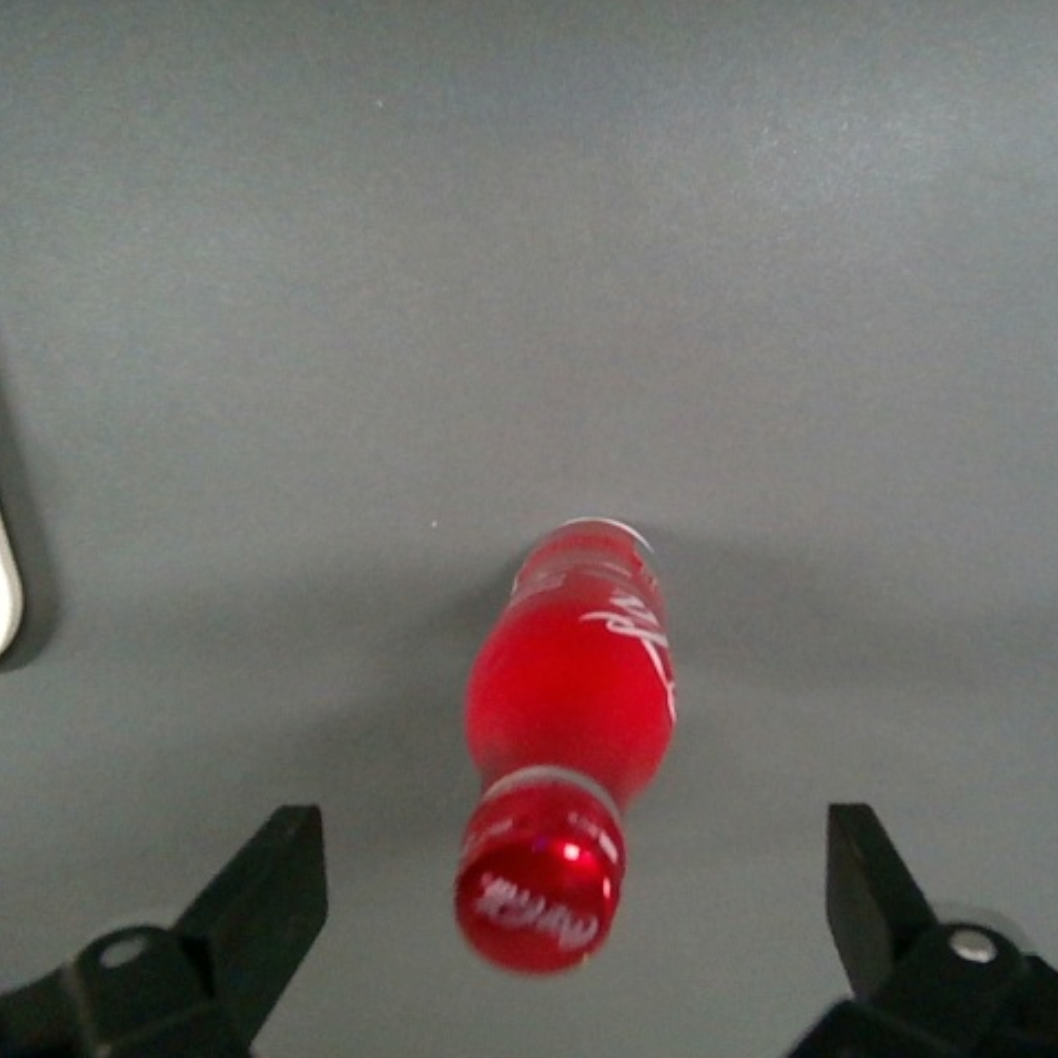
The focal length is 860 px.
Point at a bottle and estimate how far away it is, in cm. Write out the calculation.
Position in the image: (573, 675)
Opposite edges: (469, 740), (663, 752)
Span in the image = sqrt((663 - 469)**2 + (752 - 740)**2) = 194 px
Actual span ~ 4.2 cm
Depth = focal length * actual span / span in the image = 860 * 4.2 / 194 = 18.6 cm
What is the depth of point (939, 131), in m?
0.28
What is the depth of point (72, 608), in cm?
30.5
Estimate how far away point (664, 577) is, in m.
0.30
